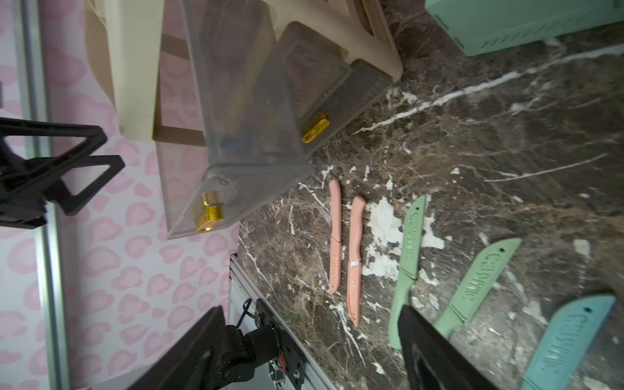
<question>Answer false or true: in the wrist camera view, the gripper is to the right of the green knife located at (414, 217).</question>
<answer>false</answer>
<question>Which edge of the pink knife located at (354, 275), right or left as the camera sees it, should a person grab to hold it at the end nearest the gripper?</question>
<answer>left</answer>
